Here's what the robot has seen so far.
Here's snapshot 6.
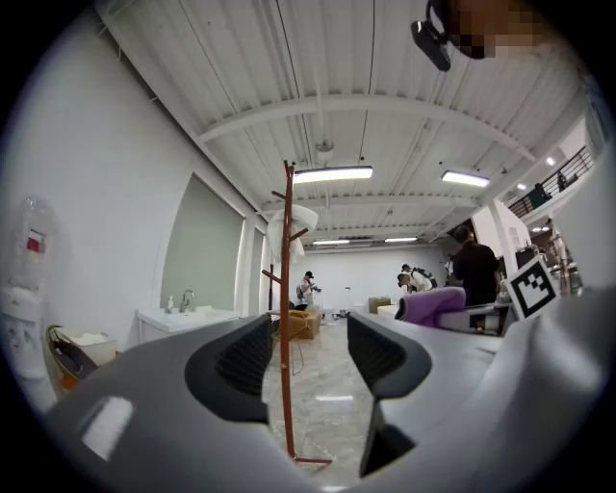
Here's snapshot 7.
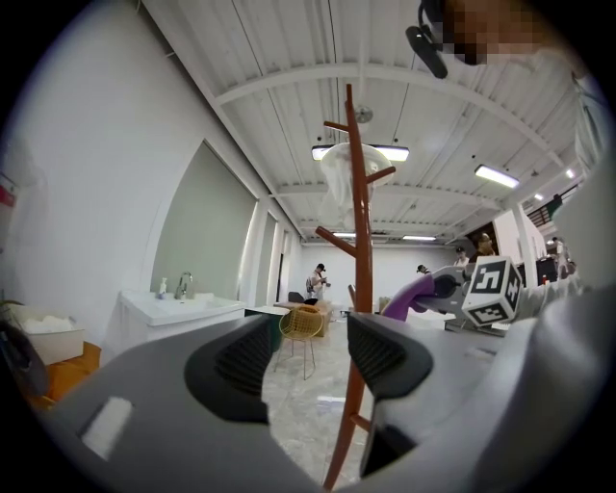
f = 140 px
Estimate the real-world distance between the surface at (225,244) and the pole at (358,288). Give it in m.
2.00 m.

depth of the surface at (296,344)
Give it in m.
2.09 m.

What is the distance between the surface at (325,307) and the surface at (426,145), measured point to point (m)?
3.35 m.

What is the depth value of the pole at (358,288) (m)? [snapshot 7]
0.24 m.

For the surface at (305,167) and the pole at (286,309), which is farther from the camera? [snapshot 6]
The surface at (305,167).

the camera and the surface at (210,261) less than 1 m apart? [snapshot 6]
No.

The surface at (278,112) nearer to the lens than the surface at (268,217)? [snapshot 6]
Yes.

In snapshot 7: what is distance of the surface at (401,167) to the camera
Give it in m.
1.89 m.

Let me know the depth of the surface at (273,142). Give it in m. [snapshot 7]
1.73 m.

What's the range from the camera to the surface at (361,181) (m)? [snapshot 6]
2.33 m.

